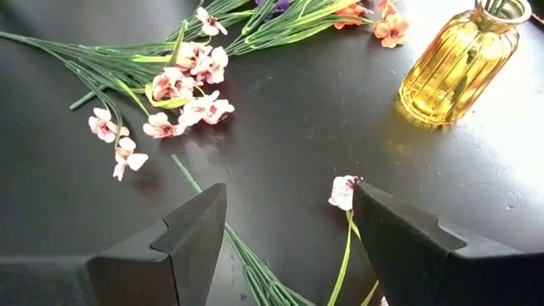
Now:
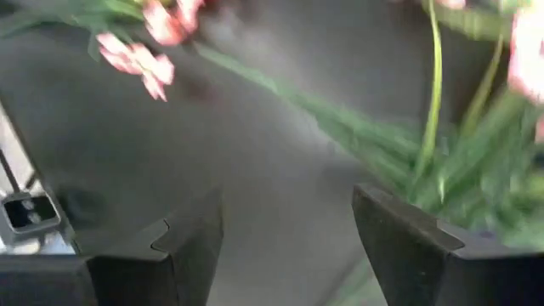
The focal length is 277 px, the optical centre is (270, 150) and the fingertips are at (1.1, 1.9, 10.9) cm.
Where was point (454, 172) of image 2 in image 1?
out of view
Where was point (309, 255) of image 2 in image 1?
out of view
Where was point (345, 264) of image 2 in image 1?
out of view
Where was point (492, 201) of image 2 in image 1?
out of view
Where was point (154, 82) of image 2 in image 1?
[122, 163]
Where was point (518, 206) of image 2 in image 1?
out of view
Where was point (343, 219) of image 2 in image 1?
out of view
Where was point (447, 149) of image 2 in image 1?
out of view
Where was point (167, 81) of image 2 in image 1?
[134, 169]
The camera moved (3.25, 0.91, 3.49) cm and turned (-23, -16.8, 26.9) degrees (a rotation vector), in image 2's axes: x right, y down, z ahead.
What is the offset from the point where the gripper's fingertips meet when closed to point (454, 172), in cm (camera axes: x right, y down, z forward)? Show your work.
In image 1: out of view, so can't triangulate
Depth by eye ≈ 14.9 cm
Right of the camera ≈ 10.1 cm
Down from the camera ≈ 1.2 cm
Offset = (right, down, depth) − fingertips = (10.1, 1.2, 14.9) − (1.1, 1.9, 10.9) = (9.0, -0.7, 4.0) cm
Is that point where the fingertips would close? no
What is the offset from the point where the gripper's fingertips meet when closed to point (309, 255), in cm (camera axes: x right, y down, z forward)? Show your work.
In image 1: out of view, so can't triangulate
Depth by eye ≈ 20.3 cm
Right of the camera = (x − centre x) × depth / focal length = (309 − 270) × 20.3 / 277 = 2.9 cm
Down from the camera = (y − centre y) × depth / focal length = (255 − 150) × 20.3 / 277 = 7.7 cm
Offset = (right, down, depth) − fingertips = (2.9, 7.7, 20.3) − (1.1, 1.9, 10.9) = (1.8, 5.8, 9.4) cm
Is that point where the fingertips would close? no
